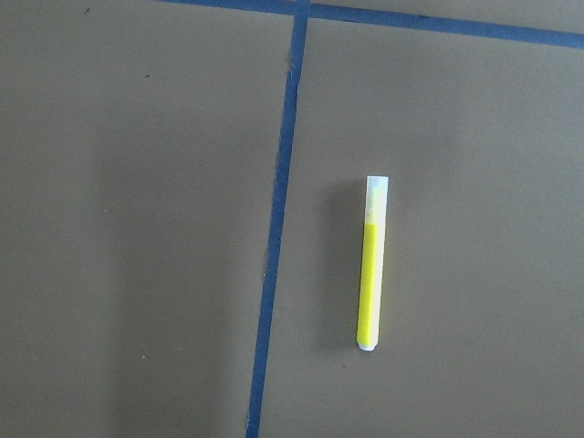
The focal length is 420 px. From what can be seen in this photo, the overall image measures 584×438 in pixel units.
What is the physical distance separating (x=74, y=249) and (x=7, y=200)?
63mm

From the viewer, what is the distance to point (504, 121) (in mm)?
313

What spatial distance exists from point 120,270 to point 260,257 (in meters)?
0.109

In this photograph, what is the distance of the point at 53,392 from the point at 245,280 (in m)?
0.182

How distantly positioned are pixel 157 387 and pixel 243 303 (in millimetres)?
98

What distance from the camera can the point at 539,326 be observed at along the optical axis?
0.326 m

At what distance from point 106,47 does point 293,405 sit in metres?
0.310

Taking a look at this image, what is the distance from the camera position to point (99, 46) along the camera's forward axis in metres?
0.314

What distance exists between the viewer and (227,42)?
1.023ft

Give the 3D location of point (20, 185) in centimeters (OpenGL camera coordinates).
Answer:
(-21.0, 2.5, -32.4)

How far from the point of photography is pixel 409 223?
321mm

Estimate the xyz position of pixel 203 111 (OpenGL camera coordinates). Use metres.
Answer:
(-0.067, 0.079, -0.317)

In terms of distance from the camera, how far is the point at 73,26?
0.313m

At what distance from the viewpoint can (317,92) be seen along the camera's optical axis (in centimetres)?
31.4

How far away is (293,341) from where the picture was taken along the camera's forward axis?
331mm

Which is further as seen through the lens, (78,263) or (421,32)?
(78,263)

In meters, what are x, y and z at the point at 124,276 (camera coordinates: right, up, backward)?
(-0.131, -0.046, -0.329)

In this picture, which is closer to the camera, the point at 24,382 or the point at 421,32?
the point at 421,32

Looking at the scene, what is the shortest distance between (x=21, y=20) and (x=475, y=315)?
1.347 ft

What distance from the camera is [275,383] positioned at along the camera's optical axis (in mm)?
334

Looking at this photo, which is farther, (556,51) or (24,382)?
(24,382)
